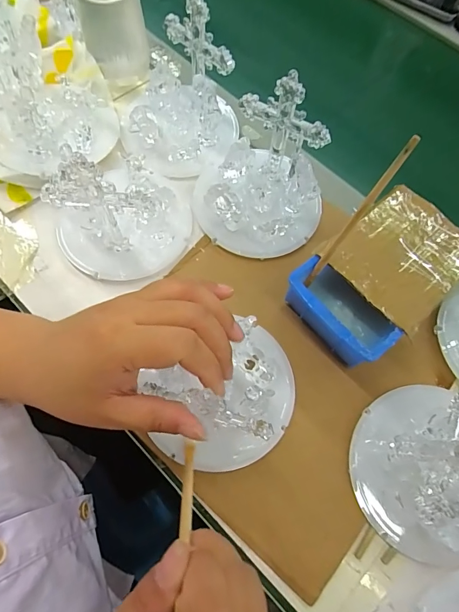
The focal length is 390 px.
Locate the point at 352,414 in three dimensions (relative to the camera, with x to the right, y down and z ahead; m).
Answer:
(0.105, 0.093, 0.332)

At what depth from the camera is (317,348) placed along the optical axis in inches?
14.06

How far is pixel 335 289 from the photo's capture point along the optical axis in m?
0.358

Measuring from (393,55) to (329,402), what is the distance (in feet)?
2.009

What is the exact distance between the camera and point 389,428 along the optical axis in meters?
0.320

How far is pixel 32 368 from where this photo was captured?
214 millimetres

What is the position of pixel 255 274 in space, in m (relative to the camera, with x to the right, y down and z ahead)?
(0.025, -0.030, 0.379)

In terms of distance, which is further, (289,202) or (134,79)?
(134,79)

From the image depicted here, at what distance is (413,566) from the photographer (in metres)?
0.294

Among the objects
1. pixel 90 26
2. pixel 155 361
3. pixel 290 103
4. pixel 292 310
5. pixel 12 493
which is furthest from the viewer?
pixel 90 26

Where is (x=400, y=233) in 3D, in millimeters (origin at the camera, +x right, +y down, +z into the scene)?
(150, -63, 338)

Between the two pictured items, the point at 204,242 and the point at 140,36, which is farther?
the point at 140,36

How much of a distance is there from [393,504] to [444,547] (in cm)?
4.6

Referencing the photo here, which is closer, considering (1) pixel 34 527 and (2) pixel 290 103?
(1) pixel 34 527

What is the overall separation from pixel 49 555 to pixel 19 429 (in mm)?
77

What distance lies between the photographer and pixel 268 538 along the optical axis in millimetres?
297

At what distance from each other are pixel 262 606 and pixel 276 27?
77.9 centimetres

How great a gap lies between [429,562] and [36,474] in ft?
0.957

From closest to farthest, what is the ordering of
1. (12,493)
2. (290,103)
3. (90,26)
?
(12,493) < (290,103) < (90,26)

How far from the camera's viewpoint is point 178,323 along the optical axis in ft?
0.676

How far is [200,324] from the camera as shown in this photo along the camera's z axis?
209mm

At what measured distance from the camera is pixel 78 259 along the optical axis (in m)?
0.376

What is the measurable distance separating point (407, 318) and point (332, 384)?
0.281ft
